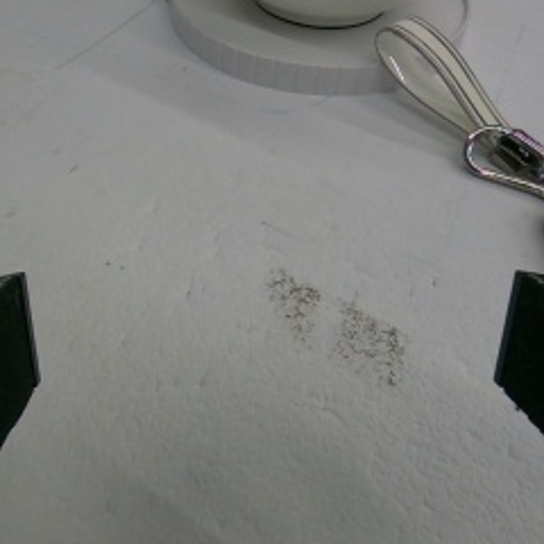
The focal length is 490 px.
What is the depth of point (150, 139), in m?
0.220
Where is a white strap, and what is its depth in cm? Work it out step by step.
Pixel: (422, 57)
Endpoints: (390, 28), (488, 125)
Span in pixels = sqrt((488 - 390)^2 + (125 - 28)^2) = 138 px
Physical span: about 6.0 cm
Distance from the camera = focal length * physical span / span in pixels = 490 * 6.0 / 138 = 21.3 cm
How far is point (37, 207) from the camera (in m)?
0.195
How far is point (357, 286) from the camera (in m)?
0.173
